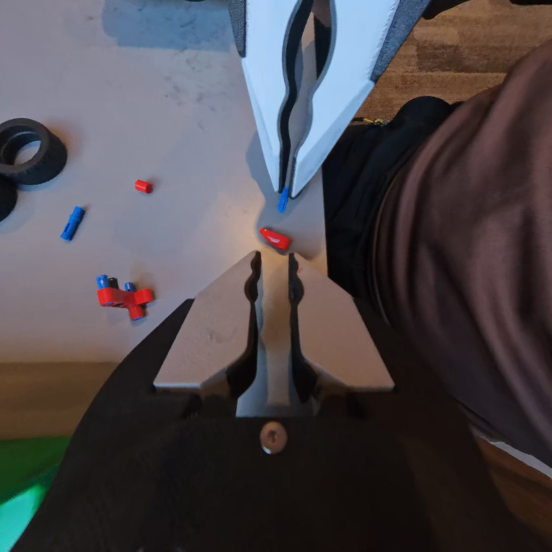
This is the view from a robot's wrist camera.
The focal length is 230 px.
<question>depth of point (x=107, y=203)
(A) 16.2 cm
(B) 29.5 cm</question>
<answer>(A) 16.2 cm</answer>
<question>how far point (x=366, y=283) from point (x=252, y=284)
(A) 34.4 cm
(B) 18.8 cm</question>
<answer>(B) 18.8 cm</answer>
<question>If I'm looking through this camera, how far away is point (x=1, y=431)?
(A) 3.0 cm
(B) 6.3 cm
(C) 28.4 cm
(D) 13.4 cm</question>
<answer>(D) 13.4 cm</answer>
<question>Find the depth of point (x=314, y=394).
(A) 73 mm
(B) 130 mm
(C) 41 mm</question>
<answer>(A) 73 mm</answer>
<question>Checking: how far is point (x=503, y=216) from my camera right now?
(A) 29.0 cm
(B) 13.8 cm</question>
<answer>(B) 13.8 cm</answer>
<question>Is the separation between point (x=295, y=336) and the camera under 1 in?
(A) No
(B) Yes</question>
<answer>(A) No</answer>
